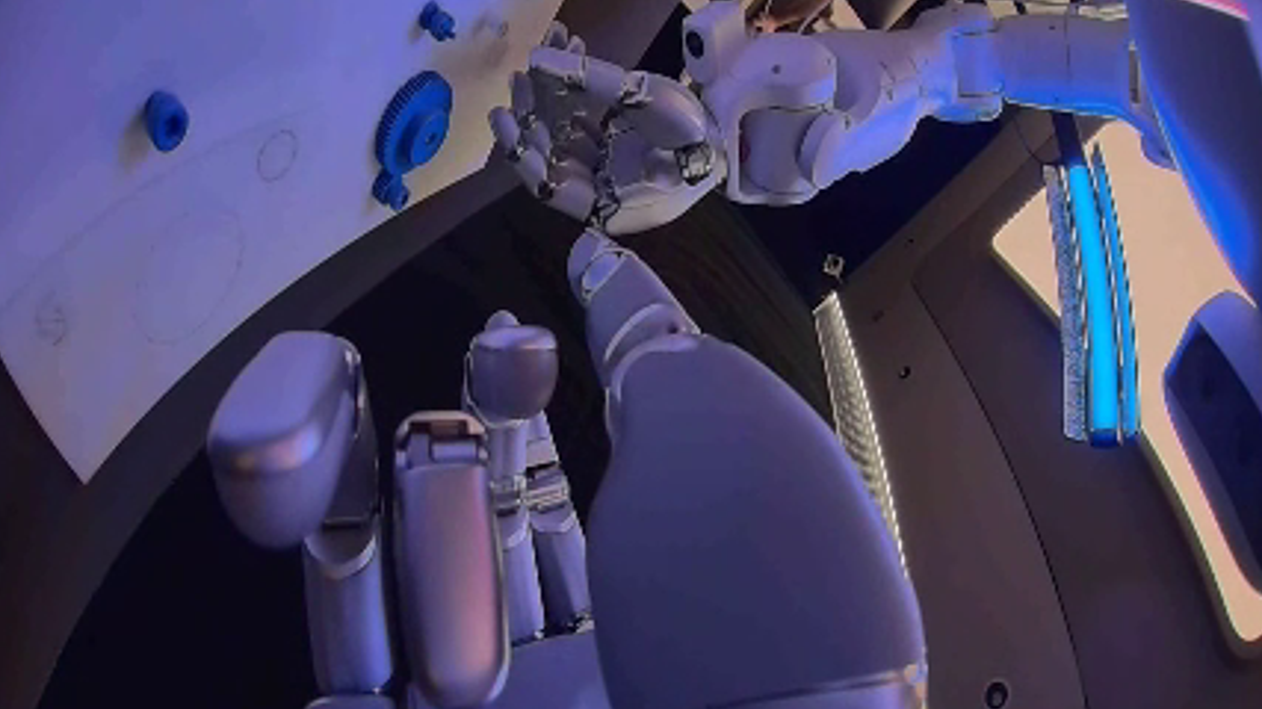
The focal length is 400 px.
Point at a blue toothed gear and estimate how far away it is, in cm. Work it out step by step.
Position in the image: (415, 119)
Endpoints: (379, 197), (440, 75)
Apparent size = sqrt((440 - 379)**2 + (197 - 75)**2) = 136 px
Physical size ~ 7.7 cm
Depth = focal length * physical size / apparent size = 400 * 7.7 / 136 = 22.6 cm
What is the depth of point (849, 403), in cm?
235.5
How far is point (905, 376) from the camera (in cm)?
202.9
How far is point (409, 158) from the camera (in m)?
0.221
